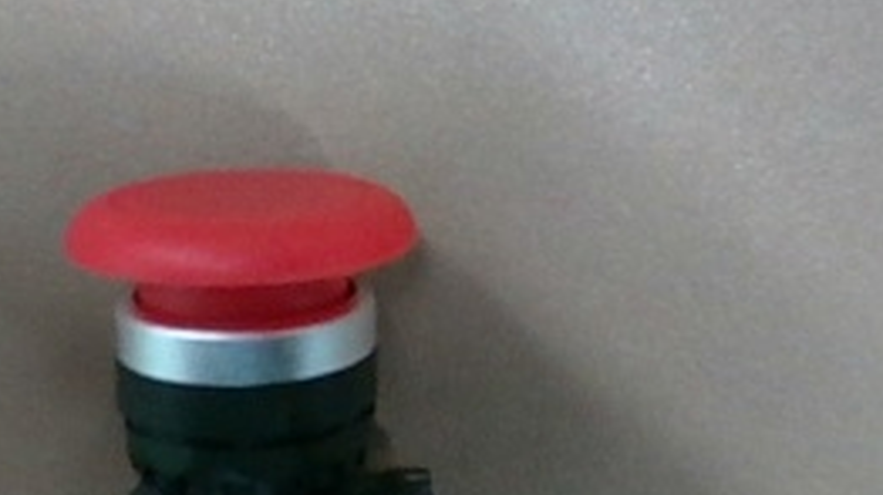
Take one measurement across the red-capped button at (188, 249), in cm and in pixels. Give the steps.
True size ≈ 3.7 cm
Edge pixels: (69, 249), (406, 249)
Size in pixels = 406 - 69 = 337 px
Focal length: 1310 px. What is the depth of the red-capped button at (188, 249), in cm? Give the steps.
Depth = focal length × true size / size in pixels = 1310 × 3.7 / 337 = 14.4 cm
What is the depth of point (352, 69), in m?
0.161
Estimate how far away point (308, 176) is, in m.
0.159
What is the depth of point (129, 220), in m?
0.141
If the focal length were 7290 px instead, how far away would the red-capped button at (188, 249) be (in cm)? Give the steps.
Depth = focal length × true size / size in pixels = 7290 × 3.7 / 337 = 80.0 cm
